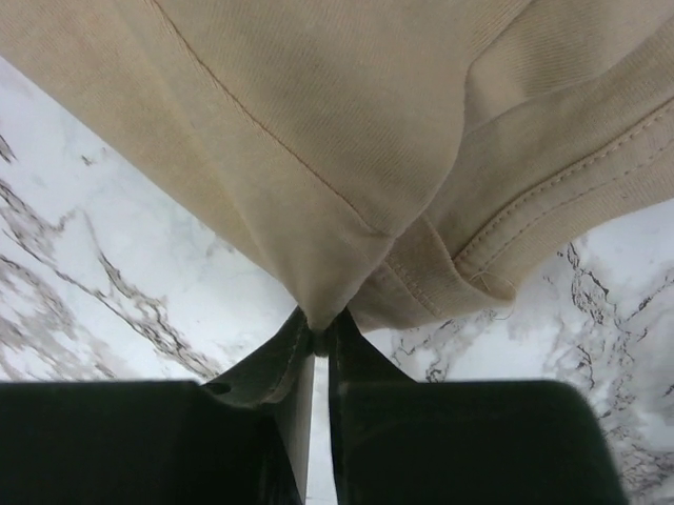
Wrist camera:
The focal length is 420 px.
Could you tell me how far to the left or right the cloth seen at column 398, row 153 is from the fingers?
right 2.0 cm

